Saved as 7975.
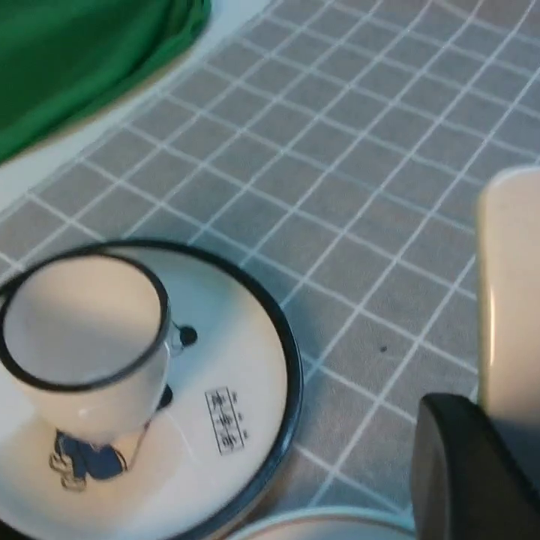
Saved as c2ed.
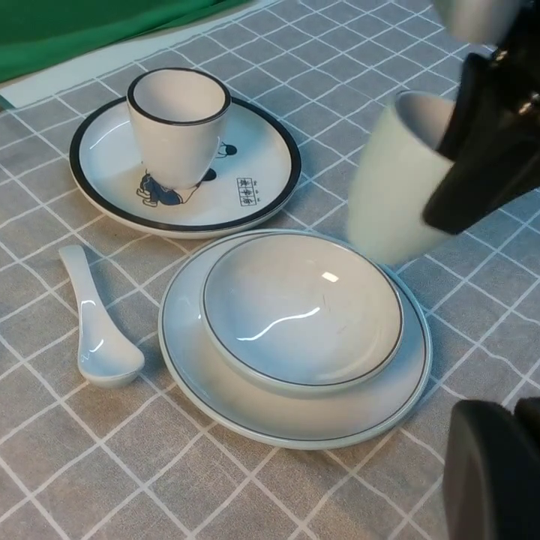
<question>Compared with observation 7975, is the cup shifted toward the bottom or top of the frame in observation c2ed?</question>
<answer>Top.</answer>
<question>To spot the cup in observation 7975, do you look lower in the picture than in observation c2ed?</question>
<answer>Yes.</answer>
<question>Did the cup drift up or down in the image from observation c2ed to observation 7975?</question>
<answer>Down.</answer>
